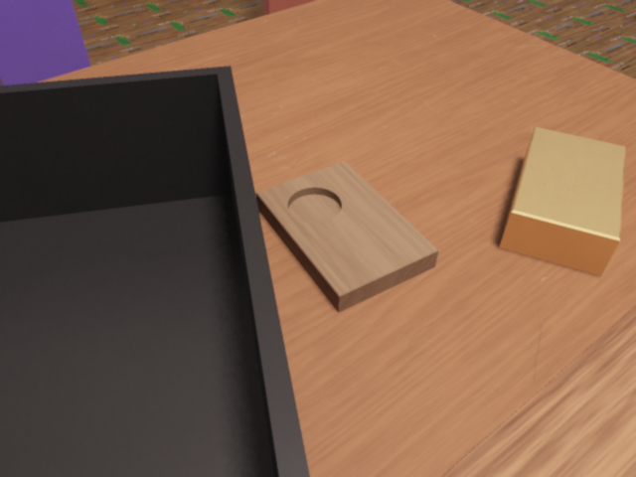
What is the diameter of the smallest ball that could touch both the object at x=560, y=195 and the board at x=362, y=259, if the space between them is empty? 1.3 inches.
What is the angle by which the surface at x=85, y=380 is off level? 0°.
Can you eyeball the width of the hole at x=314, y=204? 1.0 inches.
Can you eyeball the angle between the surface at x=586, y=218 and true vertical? 90°.
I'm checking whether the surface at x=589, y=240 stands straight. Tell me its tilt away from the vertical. 0°.
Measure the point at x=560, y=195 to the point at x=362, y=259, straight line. 3.7 inches.
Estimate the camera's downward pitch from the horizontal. 44°.
